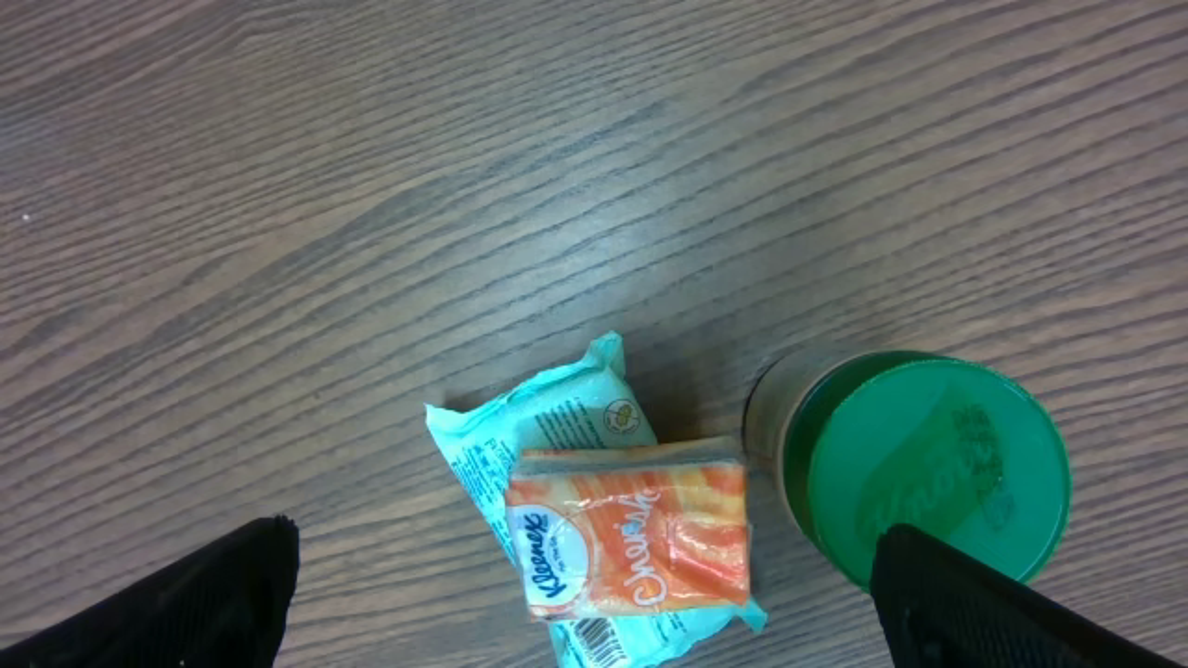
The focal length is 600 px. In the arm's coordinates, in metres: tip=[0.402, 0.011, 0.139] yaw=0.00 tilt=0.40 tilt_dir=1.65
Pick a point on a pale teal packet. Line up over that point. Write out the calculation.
Pale teal packet: pixel (570, 409)
Spot straight below the gripper: (601, 424)
Gap right in the picture ≈ -0.011 m
Gap up in the picture ≈ 0.005 m
Picture right, in the arm's axes = (cos(yaw), sin(yaw)) = (cos(0.00), sin(0.00)) = (1.000, 0.000)
Picture up, in the arm's axes = (-sin(yaw), cos(yaw)) = (0.000, 1.000)
Move = gap right × picture right + gap up × picture up = -0.011 × (1.000, 0.000) + 0.005 × (0.000, 1.000) = (-0.011, 0.005) m
New position = tip + move = (0.402, 0.011) + (-0.011, 0.005) = (0.391, 0.016) m
Length of the move = √((-0.011)² + 0.005²) = 0.012 m
Lined up before the move (within 0.02 m)? 0.012 < 0.02, so yes
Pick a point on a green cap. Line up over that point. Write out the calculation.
Green cap: pixel (938, 451)
Spot straight below the gripper: (601, 424)
Gap right in the picture ≈ 0.086 m
Gap up in the picture ≈ 0.003 m
Picture right, in the arm's axes = (cos(yaw), sin(yaw)) = (cos(0.00), sin(0.00)) = (1.000, 0.000)
Picture up, in the arm's axes = (-sin(yaw), cos(yaw)) = (0.000, 1.000)
Move = gap right × picture right + gap up × picture up = 0.086 × (1.000, 0.000) + 0.003 × (0.000, 1.000) = (0.086, 0.003) m
New position = tip + move = (0.402, 0.011) + (0.086, 0.003) = (0.488, 0.014) m
Length of the move = √(0.086² + 0.003²) = 0.086 m
Lined up before the move (within 0.02 m)? 0.086 ≥ 0.02, so no
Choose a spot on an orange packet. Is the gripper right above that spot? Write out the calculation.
Orange packet: pixel (624, 516)
Spot straight below the gripper: (601, 424)
Gap right in the picture ≈ 0.007 m
Gap up in the picture ≈ -0.025 m
Picture right, in the arm's axes = (cos(yaw), sin(yaw)) = (cos(0.00), sin(0.00)) = (1.000, 0.000)
Picture up, in the arm's axes = (-sin(yaw), cos(yaw)) = (0.000, 1.000)
Move = gap right × picture right + gap up × picture up = 0.007 × (1.000, 0.000) + (-0.025) × (0.000, 1.000) = (0.007, -0.025) m
New position = tip + move = (0.402, 0.011) + (0.007, -0.025) = (0.409, -0.014) m
Length of the move = √(0.007² + (-0.025)²) = 0.026 m
Lined up (within 0.02 m)? 0.026 ≥ 0.02, so no
